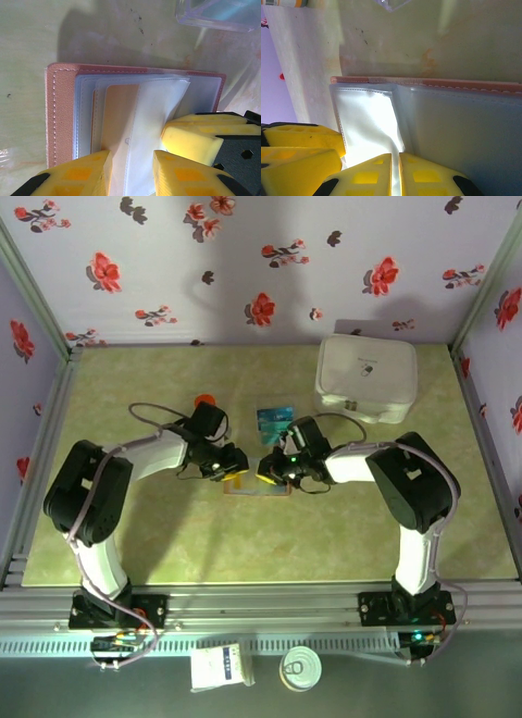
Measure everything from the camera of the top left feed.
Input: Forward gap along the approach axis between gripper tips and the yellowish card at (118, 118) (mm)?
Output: About 13 millimeters.
